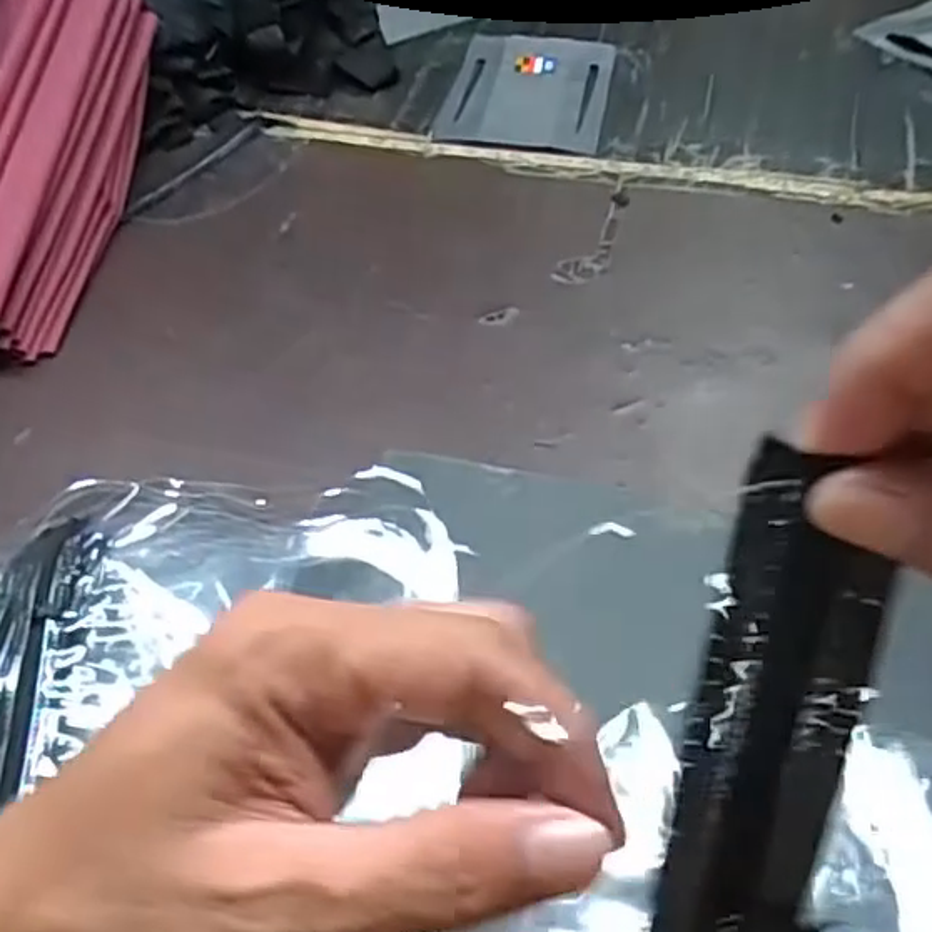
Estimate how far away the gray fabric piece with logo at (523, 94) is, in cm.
108.0
